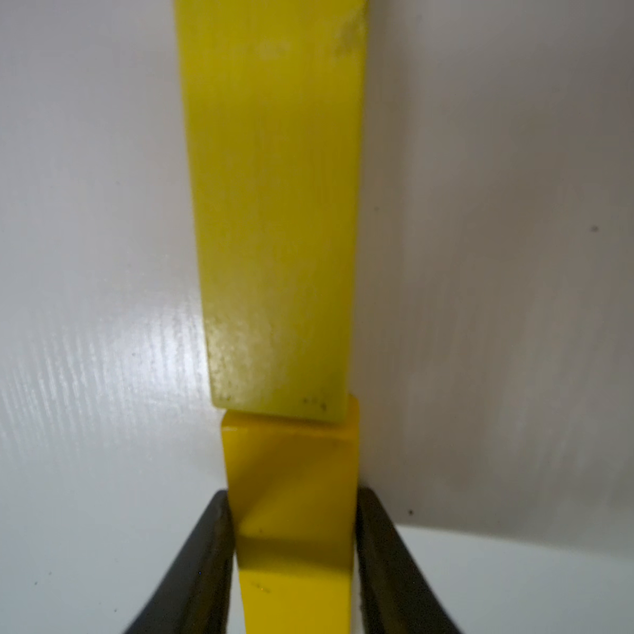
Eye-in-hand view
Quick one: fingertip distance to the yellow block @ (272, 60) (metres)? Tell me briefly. The distance separating the yellow block @ (272, 60) from the fingertips is 0.096 m.
